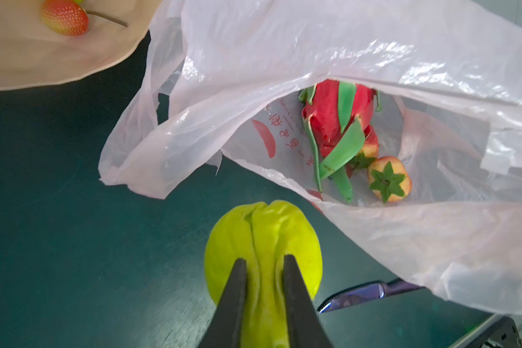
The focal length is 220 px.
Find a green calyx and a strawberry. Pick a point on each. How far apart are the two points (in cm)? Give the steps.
Green calyx: pixel (389, 180), depth ≈ 28.7 cm
Strawberry: pixel (63, 15), depth ≈ 22.4 cm
Gap across the image ≈ 40.7 cm
Depth gap = 28.7 - 22.4 = 6.3 cm
Distance = sqrt(gap across the image^2 + depth gap^2) = sqrt(40.7^2 + 6.3^2) = 41.2 cm
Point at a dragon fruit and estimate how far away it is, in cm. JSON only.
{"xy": [339, 109], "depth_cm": 26.8}
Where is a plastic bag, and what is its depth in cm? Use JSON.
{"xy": [259, 29], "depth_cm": 13.7}
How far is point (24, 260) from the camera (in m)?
0.199
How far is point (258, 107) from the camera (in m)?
0.134
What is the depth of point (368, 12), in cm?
13.1
